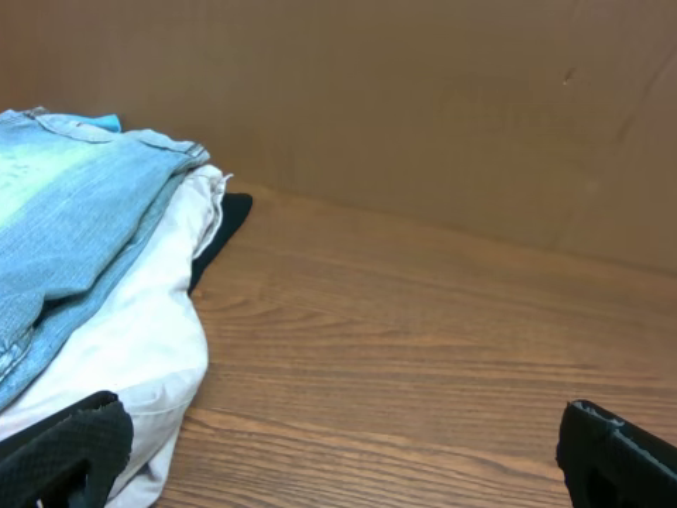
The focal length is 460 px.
Relative to pixel (507, 436), pixel (490, 265) is further back by 23.5 centimeters.
The camera's distance to pixel (477, 89) comes out to 53.4 centimeters.
Pixel (499, 374) lies at roughly 38.8 centimeters from the camera.
Pixel (518, 107) and pixel (499, 374) are 32.8 centimeters apart.
Looking through the camera, pixel (189, 421) is about 28.0 centimeters away.
Pixel (119, 347) appears at a camera distance of 27.4 centimeters.
The depth at pixel (518, 107) is 54.5 centimeters.
